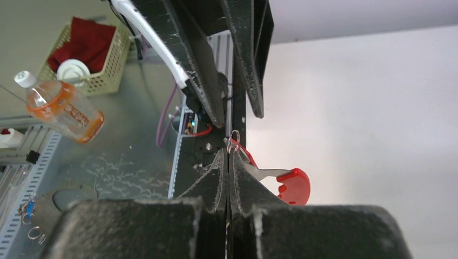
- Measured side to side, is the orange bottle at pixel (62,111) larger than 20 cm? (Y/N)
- N
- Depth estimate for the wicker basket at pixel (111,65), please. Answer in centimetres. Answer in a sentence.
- Seen from the camera, the wicker basket at pixel (111,65) lies at a depth of 65.6 cm.
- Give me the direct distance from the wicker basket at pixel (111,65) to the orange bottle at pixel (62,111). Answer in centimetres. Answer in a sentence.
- The wicker basket at pixel (111,65) and the orange bottle at pixel (62,111) sit about 21.4 cm from each other.
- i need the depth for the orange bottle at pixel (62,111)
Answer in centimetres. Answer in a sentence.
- The distance from the camera to the orange bottle at pixel (62,111) comes out to 49.9 cm.
